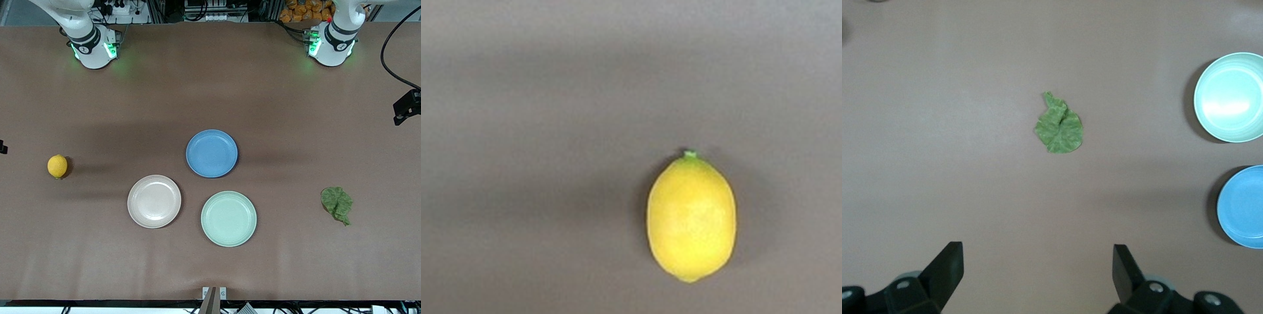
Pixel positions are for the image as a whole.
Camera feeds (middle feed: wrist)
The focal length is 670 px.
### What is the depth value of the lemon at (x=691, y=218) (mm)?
442 mm

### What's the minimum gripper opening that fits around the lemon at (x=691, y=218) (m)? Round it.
0.07 m

